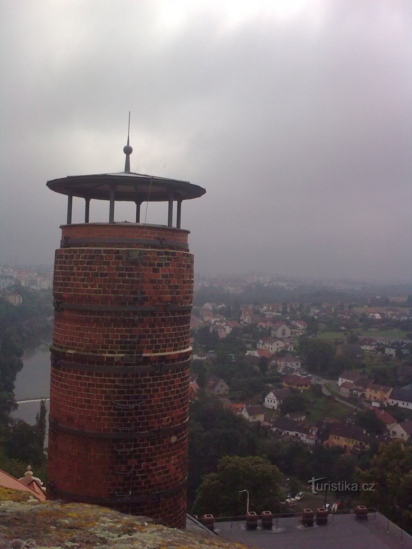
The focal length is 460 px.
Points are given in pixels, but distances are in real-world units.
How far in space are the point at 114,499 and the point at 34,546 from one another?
203 centimetres

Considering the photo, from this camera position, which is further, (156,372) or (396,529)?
(396,529)

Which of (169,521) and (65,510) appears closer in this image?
(65,510)

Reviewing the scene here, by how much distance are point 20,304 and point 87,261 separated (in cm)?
7697

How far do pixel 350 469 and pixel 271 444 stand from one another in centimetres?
629

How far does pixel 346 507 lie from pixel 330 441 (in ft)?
41.2

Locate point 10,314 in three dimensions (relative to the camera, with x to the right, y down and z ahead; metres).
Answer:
(-29.31, 5.93, 68.44)

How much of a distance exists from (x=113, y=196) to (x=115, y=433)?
7.55ft

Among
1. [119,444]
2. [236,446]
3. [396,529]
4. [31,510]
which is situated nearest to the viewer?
[31,510]

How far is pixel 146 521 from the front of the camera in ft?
9.50

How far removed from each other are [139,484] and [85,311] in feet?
5.56

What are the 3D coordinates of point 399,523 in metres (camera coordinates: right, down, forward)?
(8.47, 10.93, 20.03)

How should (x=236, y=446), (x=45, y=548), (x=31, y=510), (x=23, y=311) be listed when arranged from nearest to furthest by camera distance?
1. (x=45, y=548)
2. (x=31, y=510)
3. (x=236, y=446)
4. (x=23, y=311)

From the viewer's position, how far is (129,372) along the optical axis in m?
4.29

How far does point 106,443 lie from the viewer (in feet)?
13.9

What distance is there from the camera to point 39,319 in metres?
70.6

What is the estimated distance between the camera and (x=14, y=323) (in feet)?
214

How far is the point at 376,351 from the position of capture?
7456cm

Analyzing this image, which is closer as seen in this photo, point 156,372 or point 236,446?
point 156,372

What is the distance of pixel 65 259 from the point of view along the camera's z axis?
452cm

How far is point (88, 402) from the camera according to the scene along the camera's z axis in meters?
4.29

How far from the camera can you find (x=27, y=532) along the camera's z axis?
246cm

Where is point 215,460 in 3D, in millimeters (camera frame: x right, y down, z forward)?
(694, 13657, 33594)
